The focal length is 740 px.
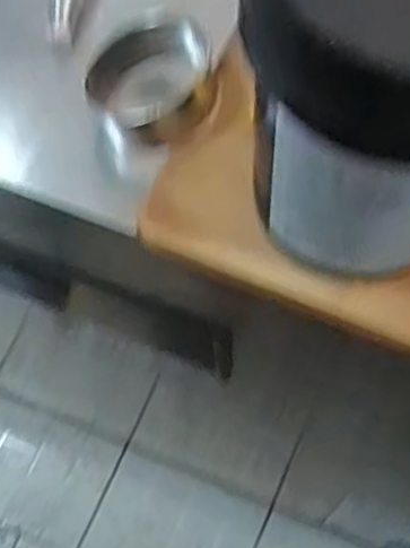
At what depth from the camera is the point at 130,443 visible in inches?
43.64

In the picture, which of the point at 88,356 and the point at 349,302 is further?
the point at 88,356

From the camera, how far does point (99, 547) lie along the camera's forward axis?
3.499ft

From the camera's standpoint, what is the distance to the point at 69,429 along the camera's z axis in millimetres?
1125

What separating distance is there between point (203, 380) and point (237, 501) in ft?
0.624

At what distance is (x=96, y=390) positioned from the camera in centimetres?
113.0

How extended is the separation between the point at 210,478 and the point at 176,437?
8.1 centimetres

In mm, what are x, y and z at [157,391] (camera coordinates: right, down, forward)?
(-74, 181, 1122)

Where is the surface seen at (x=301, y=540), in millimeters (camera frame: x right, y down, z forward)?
(144, 396, 1056)

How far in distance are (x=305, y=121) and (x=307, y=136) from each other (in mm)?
11

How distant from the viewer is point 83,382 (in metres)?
1.131

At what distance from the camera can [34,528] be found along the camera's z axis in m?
1.079

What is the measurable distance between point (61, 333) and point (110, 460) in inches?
8.21

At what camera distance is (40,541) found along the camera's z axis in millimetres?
1071

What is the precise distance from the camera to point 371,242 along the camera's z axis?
37.0 cm

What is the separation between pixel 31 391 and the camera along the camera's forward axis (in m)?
1.131

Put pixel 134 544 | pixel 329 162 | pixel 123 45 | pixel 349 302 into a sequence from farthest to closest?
pixel 134 544
pixel 123 45
pixel 349 302
pixel 329 162

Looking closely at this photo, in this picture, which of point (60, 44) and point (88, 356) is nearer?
point (60, 44)

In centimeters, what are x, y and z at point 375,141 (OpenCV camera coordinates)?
(6.4, -4.8, 29.7)

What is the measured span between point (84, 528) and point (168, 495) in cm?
14.1

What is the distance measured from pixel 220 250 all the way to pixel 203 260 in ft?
0.037

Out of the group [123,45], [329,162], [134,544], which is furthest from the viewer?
[134,544]
